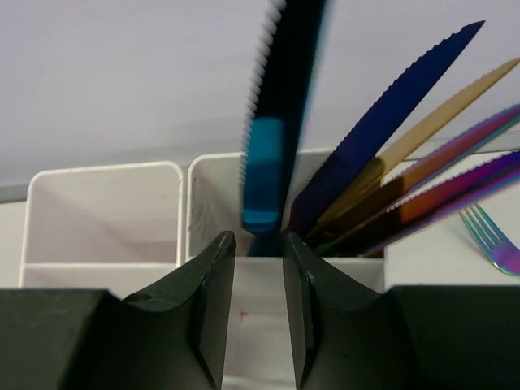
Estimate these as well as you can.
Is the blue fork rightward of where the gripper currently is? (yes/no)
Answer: yes
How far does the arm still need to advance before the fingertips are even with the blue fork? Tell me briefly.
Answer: The blue fork is 4.5 centimeters ahead.
